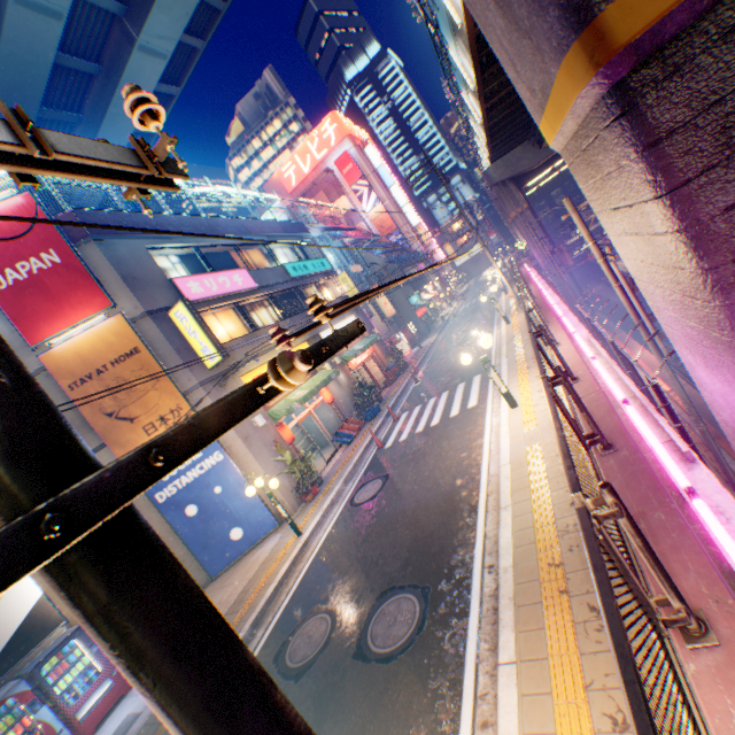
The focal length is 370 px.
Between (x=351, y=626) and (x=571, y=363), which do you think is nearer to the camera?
(x=351, y=626)

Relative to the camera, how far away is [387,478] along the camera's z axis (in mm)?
11664

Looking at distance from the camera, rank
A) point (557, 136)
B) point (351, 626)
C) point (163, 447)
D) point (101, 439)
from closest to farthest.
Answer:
point (163, 447) → point (557, 136) → point (351, 626) → point (101, 439)

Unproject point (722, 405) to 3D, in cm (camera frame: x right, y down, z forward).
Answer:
(491, 53, 508)

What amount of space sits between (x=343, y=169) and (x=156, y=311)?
166 feet

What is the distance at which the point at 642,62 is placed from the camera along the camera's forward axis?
2.96 meters

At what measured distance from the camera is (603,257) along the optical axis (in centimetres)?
1003

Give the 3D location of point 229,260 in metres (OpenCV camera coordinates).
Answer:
(-7.05, -5.47, 18.72)

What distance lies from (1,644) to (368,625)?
28.5ft

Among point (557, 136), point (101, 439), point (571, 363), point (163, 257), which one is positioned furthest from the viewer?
point (163, 257)

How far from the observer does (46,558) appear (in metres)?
0.63

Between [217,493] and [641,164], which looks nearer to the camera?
[641,164]

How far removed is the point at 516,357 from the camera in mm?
13742

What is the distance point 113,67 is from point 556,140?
2643cm

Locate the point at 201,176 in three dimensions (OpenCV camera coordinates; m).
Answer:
(-36.04, -41.53, 79.81)

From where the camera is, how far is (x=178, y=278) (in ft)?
46.9

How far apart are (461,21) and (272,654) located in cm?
1588

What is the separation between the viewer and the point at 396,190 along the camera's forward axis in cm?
5606

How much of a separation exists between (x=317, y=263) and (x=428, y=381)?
1151 cm

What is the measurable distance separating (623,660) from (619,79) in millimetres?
4083

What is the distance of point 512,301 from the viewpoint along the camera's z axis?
24547 mm

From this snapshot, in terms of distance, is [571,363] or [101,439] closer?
[571,363]

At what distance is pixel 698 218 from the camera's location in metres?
3.18
